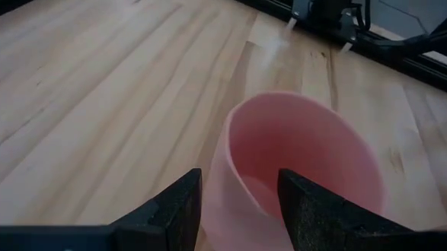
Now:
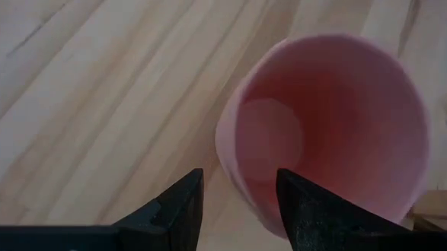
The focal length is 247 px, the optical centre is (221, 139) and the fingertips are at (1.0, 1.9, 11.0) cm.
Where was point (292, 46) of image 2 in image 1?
[251, 101]
